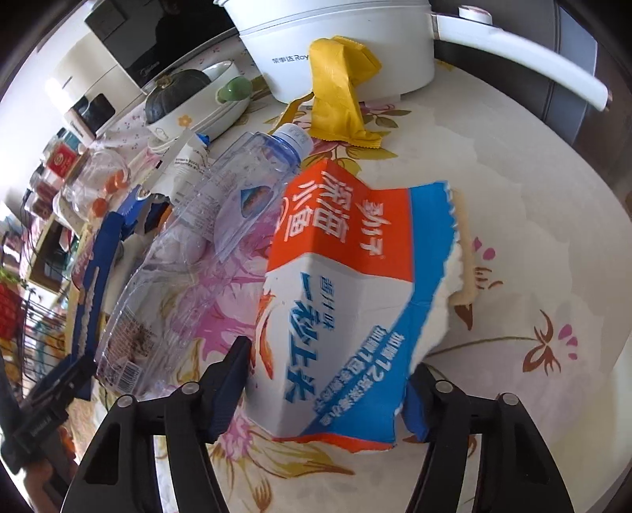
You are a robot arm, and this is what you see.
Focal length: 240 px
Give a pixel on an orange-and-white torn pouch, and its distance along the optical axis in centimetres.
(348,300), 9.3cm

